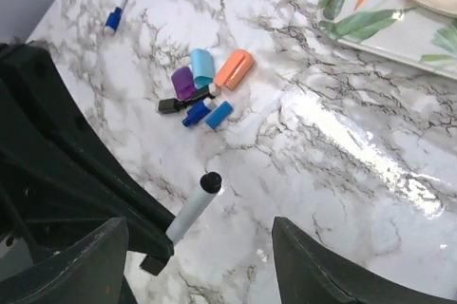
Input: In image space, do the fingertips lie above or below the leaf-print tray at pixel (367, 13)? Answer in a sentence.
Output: In the image, the fingertips are below the leaf-print tray at pixel (367, 13).
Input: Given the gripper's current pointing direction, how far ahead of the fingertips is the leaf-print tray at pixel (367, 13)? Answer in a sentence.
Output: The leaf-print tray lies ahead of the gripper tips, along the gripper axis, by 238 millimetres.
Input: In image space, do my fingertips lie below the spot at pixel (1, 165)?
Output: Yes.
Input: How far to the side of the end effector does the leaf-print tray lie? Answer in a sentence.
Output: Laterally, the leaf-print tray lies away from the gripper tips by 142 millimetres right.
